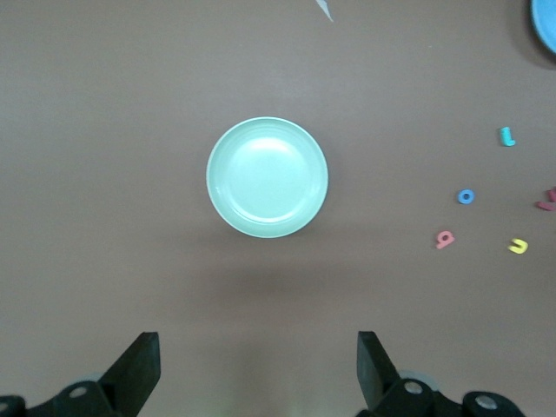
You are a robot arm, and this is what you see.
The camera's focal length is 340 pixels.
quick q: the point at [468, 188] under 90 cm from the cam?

yes

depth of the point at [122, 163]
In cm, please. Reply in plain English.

The distance from the camera to the point at [122, 163] is 57 cm.

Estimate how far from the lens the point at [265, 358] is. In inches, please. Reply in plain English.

The point at [265, 358] has a depth from the camera of 25 in.

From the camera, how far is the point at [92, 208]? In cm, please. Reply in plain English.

The point at [92, 208] lies at roughly 59 cm from the camera.

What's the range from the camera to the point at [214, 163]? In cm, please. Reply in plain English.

The point at [214, 163] appears at a camera distance of 55 cm.

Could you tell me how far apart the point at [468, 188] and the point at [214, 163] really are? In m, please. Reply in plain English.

Taking depth into account, the point at [468, 188] and the point at [214, 163] are 0.43 m apart.

